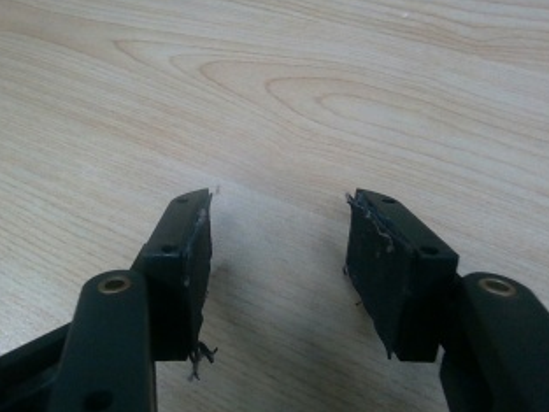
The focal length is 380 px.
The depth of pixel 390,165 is 5.2 inches.
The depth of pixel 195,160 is 5.3 inches.
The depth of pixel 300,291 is 4.4 inches.
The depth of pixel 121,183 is 5.1 inches.
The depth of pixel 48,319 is 4.2 inches.
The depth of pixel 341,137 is 5.5 inches.
